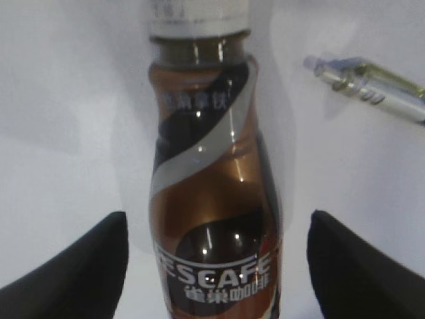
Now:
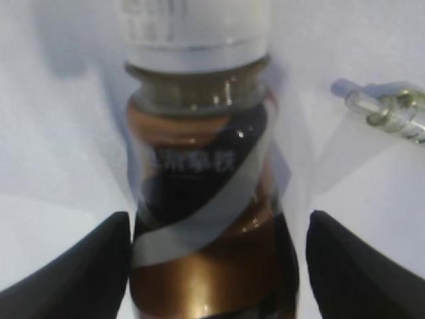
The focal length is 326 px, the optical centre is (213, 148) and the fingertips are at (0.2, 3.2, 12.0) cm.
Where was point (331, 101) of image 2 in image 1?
[303, 73]
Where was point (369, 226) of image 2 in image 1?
[344, 183]
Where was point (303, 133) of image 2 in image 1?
[284, 100]
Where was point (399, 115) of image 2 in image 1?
[355, 81]
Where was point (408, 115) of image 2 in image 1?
[363, 81]
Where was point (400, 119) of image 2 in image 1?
[356, 84]
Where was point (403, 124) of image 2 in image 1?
[359, 88]
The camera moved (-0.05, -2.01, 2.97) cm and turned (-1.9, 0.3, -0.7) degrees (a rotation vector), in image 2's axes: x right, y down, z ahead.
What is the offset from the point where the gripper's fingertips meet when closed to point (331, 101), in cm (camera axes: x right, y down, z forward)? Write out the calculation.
Same point in image 1: (303, 73)
Lens distortion: small
With the camera's turn undone = (303, 73) rotated by (1.9, -0.3, 0.7) degrees = (303, 63)
Shift in y = 63 - 101 = -38 px
Pixels from centre = 63 - 148 = -85 px
Depth = (focal length * move down - pixels from centre * move ahead) / shift = (326 * (-2.01) - (-85) * 2.97) / (-38) = (-655.26 - (-252.45)) / (-38) = -402.81 / (-38) = 10.6 cm
Right of the camera = (x - centre x) * depth / focal length = (331 - 213) * 10.6 / 326 = 3.8 cm
Down from the camera = (y - centre y) * depth / focal length = (101 - 148) * 10.6 / 326 = -1.5 cm
From the fingertips = (right, down, depth) - fingertips = (3.8, -1.5, 10.6) - (0.2, 3.2, 12.0) = (3.6, -4.7, -1.4) cm
If I closed now, would that point be between the fingertips? no
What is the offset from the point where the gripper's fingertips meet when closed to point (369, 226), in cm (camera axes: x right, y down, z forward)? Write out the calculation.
Same point in image 1: (344, 183)
Lens distortion: small
With the camera's turn undone = (344, 183) rotated by (1.9, -0.3, 0.7) degrees = (341, 174)
Shift in y = 174 - 226 = -52 px
Pixels from centre = 174 - 148 = 26 px
Depth = (focal length * move down - pixels from centre * move ahead) / shift = (326 * (-2.01) - 26 * 2.97) / (-52) = (-655.26 - 77.22) / (-52) = -732.48 / (-52) = 14.1 cm
Right of the camera = (x - centre x) * depth / focal length = (369 - 213) * 14.1 / 326 = 6.7 cm
Down from the camera = (y - centre y) * depth / focal length = (226 - 148) * 14.1 / 326 = 3.4 cm
From the fingertips = (right, down, depth) - fingertips = (6.7, 3.4, 14.1) - (0.2, 3.2, 12.0) = (6.5, 0.2, 2.1) cm
If I closed now, would that point be between the fingertips? no
